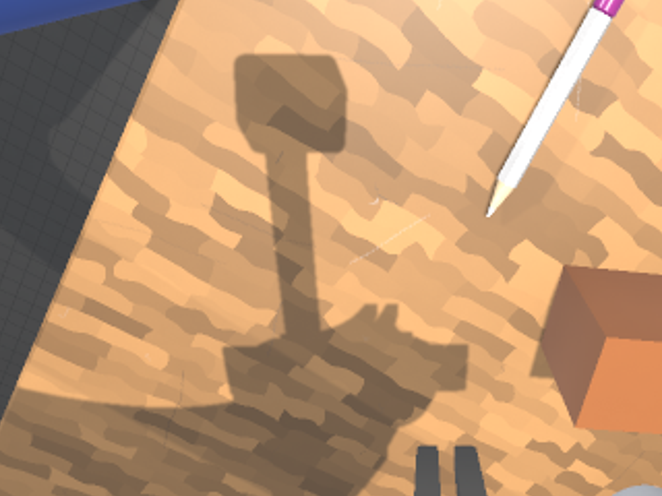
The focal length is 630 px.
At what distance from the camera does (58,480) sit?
353mm

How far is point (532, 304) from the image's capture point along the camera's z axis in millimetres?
292

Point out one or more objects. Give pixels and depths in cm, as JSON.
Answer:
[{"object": "pencil", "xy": [559, 89], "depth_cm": 24.6}, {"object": "block", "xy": [636, 352], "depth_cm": 22.4}]

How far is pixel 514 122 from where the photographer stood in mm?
261

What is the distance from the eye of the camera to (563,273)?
0.28m

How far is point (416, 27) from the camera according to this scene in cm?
25.1
